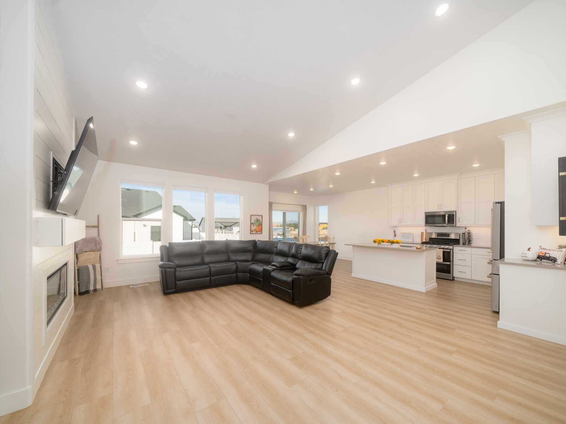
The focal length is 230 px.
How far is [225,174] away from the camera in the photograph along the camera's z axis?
6.46 metres

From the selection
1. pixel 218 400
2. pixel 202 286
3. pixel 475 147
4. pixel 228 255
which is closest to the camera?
pixel 218 400

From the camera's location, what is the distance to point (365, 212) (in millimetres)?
8218

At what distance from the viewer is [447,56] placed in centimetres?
307

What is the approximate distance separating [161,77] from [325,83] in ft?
7.20

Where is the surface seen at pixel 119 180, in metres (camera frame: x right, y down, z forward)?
(-3.62, -0.70, 5.37)

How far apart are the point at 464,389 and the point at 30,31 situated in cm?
440

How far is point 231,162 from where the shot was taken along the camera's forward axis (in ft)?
18.6

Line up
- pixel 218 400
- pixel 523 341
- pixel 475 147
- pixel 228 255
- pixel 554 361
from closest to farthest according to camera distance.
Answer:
pixel 218 400, pixel 554 361, pixel 523 341, pixel 475 147, pixel 228 255

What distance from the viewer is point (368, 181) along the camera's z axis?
667 cm

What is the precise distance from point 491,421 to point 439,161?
4179mm

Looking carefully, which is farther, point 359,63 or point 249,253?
point 249,253

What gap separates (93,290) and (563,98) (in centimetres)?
774

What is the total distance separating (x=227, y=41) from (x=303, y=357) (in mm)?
3547

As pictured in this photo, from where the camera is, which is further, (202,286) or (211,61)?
(202,286)

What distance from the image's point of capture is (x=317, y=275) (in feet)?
12.9

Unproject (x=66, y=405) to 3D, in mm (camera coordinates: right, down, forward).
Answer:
(-1626, 1461, 1835)

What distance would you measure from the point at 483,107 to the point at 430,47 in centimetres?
104

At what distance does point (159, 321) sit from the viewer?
332cm

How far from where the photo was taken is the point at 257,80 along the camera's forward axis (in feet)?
10.6

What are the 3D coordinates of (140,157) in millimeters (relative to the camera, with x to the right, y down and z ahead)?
(-3027, -1171, 5116)

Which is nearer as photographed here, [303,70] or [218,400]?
[218,400]

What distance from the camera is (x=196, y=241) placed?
5747 millimetres
